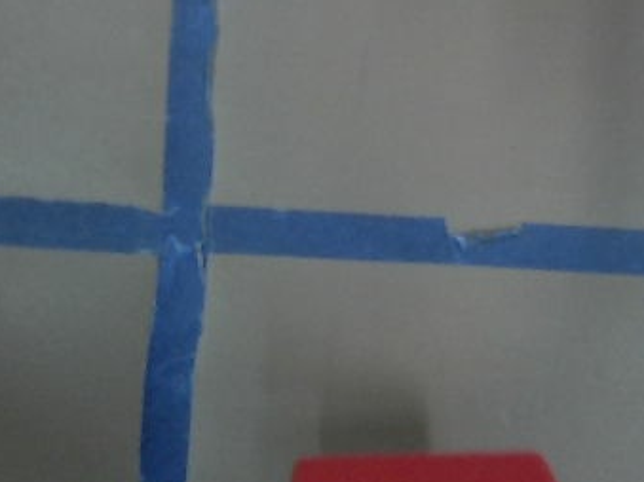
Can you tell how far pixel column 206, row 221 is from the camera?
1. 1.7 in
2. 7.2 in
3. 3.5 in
2
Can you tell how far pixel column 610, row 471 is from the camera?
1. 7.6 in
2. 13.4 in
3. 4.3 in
1
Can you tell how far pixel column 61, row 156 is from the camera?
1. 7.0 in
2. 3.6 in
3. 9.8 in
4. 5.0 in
1
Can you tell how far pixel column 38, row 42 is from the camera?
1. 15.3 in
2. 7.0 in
2
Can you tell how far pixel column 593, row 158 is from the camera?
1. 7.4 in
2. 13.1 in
1
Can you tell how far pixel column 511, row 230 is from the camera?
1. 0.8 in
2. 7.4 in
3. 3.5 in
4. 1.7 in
2
